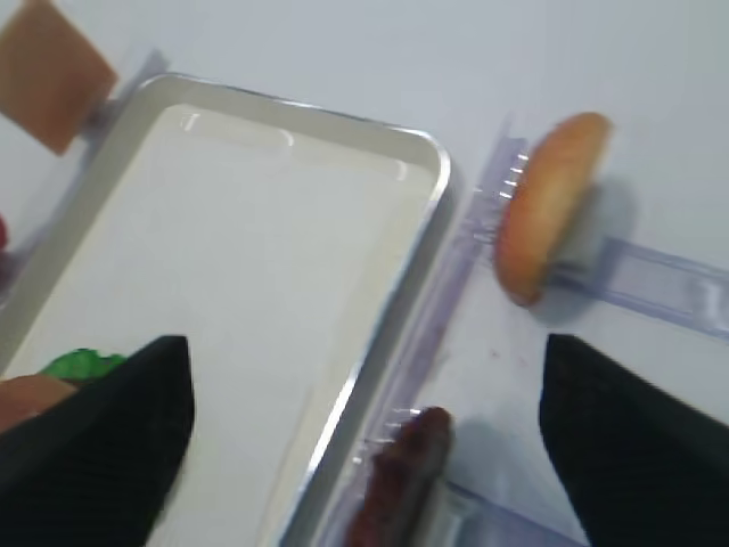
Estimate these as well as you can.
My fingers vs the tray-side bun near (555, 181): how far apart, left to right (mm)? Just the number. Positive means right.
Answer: +77
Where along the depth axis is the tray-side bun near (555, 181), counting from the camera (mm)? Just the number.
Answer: 225
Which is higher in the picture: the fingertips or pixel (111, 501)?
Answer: the fingertips
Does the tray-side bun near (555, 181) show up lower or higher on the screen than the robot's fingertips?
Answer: higher
